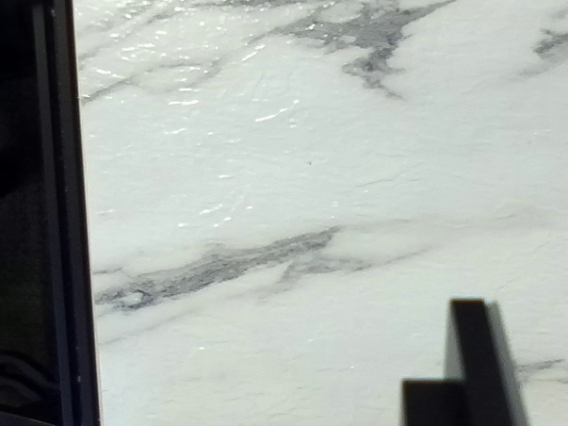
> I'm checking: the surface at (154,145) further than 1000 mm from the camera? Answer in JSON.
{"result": false}
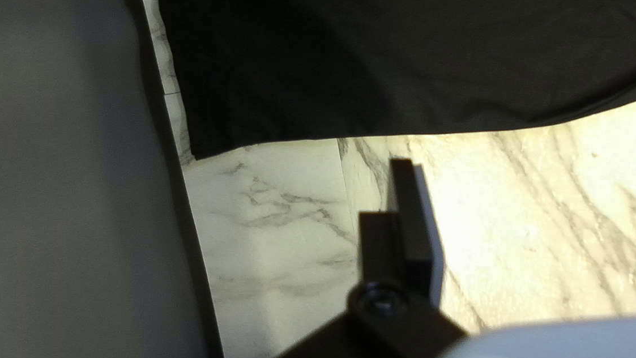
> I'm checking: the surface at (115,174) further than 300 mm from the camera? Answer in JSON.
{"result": true}
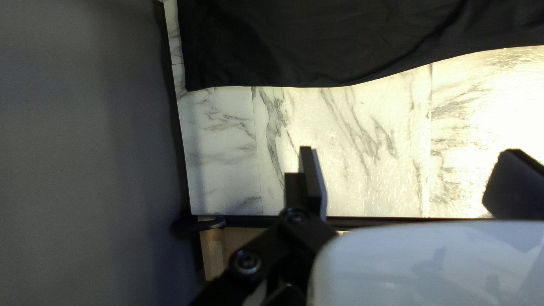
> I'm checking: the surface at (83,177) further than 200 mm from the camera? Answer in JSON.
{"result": true}
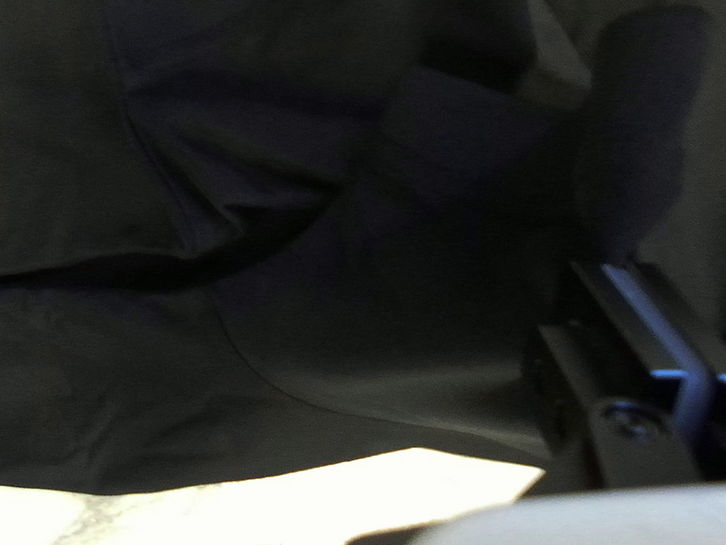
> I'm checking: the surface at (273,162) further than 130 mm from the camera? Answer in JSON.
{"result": true}
